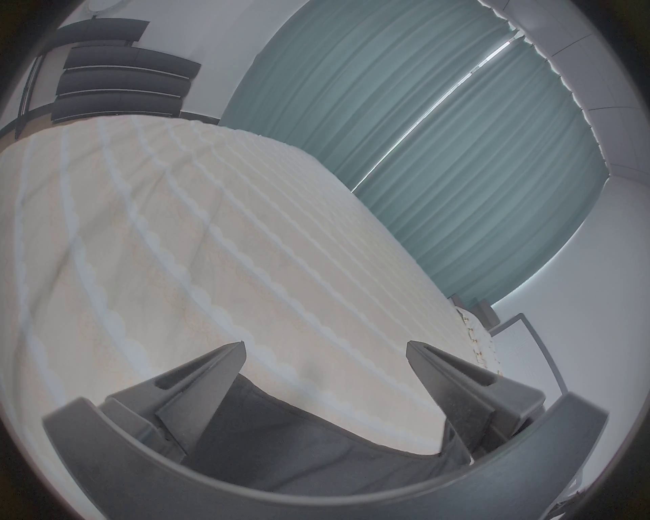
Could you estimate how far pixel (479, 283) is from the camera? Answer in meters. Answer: About 1.295 m from the camera.
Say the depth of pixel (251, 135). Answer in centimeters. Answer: The depth is 53.2 cm.
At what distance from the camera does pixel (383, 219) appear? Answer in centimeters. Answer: Looks like 134.6 cm.
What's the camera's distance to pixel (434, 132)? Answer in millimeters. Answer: 975 mm, roughly.
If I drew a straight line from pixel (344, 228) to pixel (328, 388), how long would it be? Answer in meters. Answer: Roughly 0.433 m in a straight line.
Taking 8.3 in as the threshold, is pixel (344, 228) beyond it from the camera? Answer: Yep
